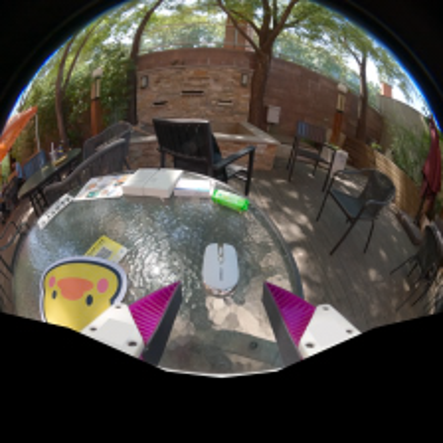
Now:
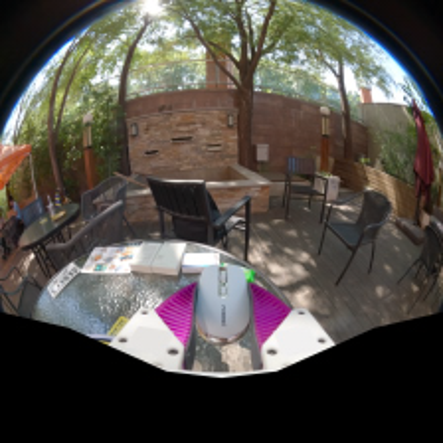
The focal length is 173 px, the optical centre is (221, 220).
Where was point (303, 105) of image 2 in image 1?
[321, 79]
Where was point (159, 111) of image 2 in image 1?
[171, 65]
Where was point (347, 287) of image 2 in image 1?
[340, 259]
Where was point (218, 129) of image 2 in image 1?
[231, 86]
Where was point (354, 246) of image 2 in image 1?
[354, 218]
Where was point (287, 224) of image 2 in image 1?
[289, 185]
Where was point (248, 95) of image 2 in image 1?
[265, 59]
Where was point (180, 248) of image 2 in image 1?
[176, 173]
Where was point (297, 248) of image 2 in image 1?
[296, 209]
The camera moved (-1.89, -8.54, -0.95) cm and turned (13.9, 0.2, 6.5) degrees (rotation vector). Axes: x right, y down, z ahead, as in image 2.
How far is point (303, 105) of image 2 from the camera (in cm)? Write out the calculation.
Match in image 1: (321, 79)
Lens distortion: too large to triangulate
Depth by eye ≈ 376.9 cm
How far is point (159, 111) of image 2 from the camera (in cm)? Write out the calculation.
Match in image 1: (171, 65)
Lens distortion: too large to triangulate
Depth by eye ≈ 333.3 cm
